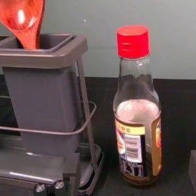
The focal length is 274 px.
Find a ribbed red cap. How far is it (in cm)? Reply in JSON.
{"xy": [132, 42], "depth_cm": 23.2}
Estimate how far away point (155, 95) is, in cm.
26.4
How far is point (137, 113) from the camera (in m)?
0.26
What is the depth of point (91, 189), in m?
0.29
